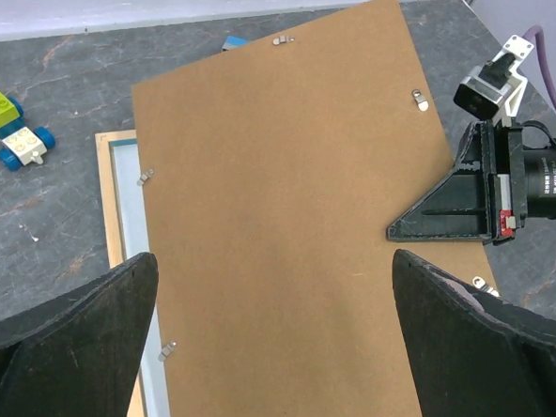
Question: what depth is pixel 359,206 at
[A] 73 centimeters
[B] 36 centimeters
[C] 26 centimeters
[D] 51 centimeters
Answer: B

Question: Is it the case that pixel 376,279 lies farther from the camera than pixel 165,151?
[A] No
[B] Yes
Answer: A

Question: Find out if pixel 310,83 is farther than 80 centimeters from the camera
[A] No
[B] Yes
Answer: A

